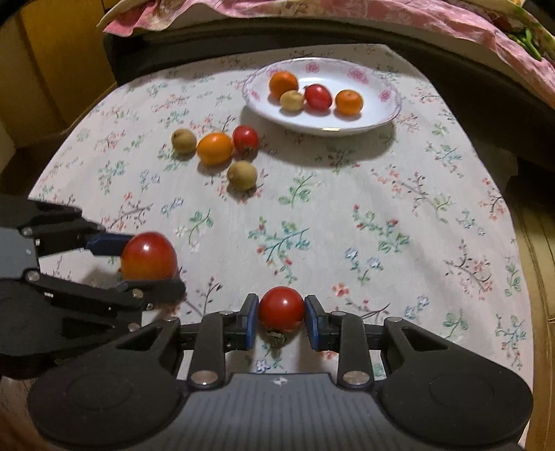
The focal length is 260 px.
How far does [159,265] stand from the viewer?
0.158m

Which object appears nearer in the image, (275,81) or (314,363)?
(314,363)

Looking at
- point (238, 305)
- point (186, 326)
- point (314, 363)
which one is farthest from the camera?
point (238, 305)

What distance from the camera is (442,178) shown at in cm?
22.5

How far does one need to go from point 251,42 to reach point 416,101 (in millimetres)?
284

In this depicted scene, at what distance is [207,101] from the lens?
30.5 cm

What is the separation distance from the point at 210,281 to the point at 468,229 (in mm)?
231

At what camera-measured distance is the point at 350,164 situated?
23.4 centimetres

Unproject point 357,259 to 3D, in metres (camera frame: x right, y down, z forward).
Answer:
(0.055, 0.013, 0.189)

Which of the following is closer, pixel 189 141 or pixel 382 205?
pixel 382 205

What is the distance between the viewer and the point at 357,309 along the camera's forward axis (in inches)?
6.76

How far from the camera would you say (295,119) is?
0.264 m

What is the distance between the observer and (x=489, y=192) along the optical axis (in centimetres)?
21.2

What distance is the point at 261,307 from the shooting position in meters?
0.139

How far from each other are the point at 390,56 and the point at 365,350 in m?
0.447

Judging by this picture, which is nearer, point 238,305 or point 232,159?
point 238,305

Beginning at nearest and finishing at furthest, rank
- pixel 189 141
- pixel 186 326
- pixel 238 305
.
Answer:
1. pixel 186 326
2. pixel 238 305
3. pixel 189 141

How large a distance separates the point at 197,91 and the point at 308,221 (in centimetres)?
28.0

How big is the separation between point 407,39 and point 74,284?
532 mm

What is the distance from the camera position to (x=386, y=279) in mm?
181

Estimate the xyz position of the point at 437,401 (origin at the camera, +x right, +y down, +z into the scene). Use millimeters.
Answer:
(35, 36, 42)

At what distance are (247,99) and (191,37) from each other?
0.268 meters

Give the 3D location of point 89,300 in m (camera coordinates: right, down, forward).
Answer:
(-0.097, 0.029, 0.099)
